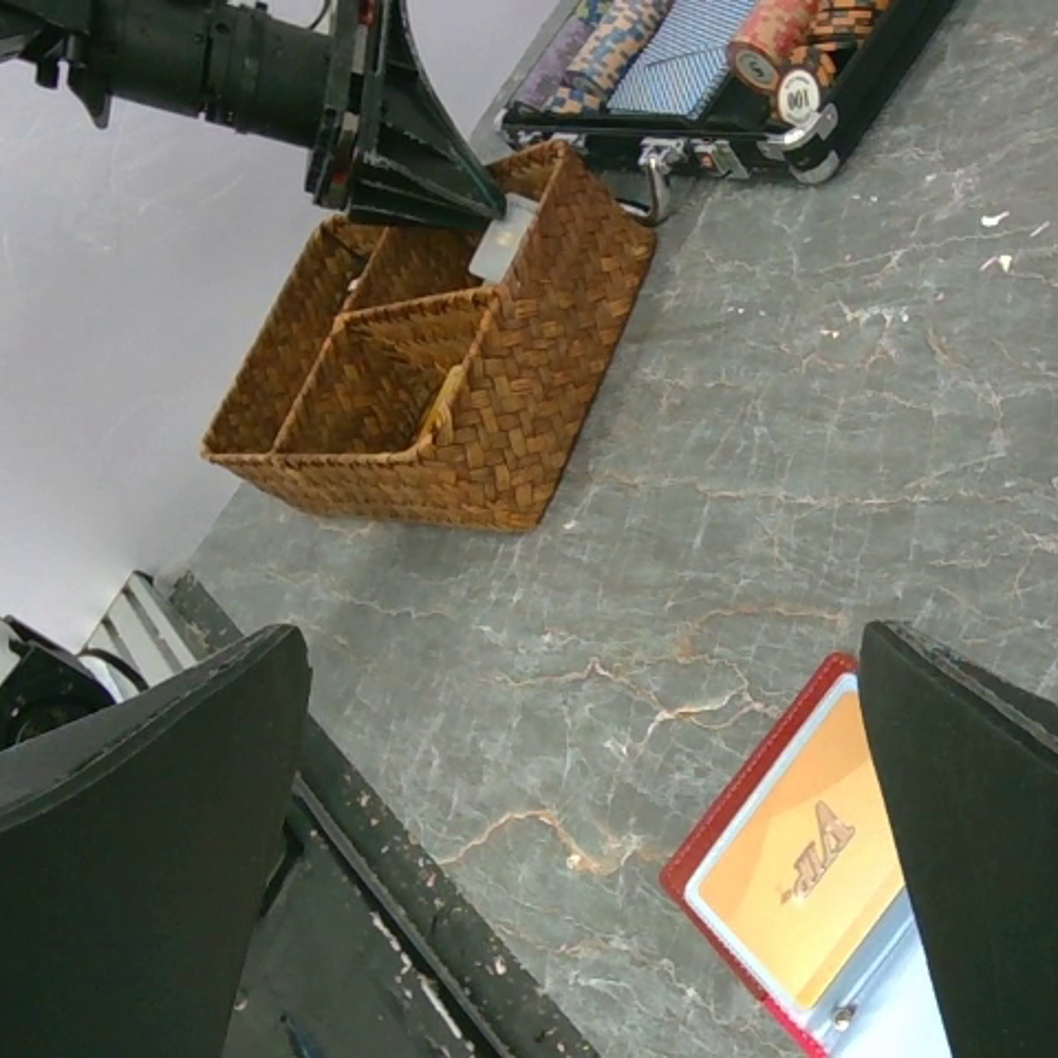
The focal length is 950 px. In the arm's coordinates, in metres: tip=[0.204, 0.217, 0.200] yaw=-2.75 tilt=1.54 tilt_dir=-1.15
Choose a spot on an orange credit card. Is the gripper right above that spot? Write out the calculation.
Orange credit card: at (792, 887)
Where the gripper would land: (994, 908)
Offset right in the picture ~ -0.057 m
Offset up in the picture ~ 0.014 m
Picture right, in the arm's axes = (cos(yaw), sin(yaw)) = (cos(-2.75), sin(-2.75)) = (-0.924, -0.382)
Picture up, in the arm's axes = (-sin(yaw), cos(yaw)) = (0.382, -0.924)
Move = offset right * picture right + offset up * picture up = -0.057 * (-0.924, -0.382) + 0.014 * (0.382, -0.924) = (0.058, 0.009) m
New position = tip + move = (0.204, 0.217) + (0.058, 0.009) = (0.262, 0.226) m
Length of the move = sqrt(0.058**2 + 0.009**2) = 0.059 m
Lined up (within 0.02 m)? 0.059 >= 0.02, so no
